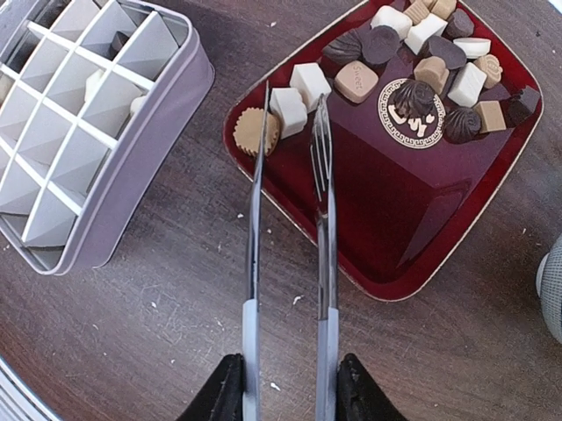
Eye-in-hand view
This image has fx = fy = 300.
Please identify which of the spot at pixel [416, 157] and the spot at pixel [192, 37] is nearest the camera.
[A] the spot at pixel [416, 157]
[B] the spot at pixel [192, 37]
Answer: B
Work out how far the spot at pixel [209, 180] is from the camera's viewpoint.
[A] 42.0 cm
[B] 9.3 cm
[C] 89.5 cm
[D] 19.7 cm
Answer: D
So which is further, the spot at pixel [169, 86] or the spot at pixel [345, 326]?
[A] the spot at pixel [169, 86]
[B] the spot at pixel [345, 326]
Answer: B
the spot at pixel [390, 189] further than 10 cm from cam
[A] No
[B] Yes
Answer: B
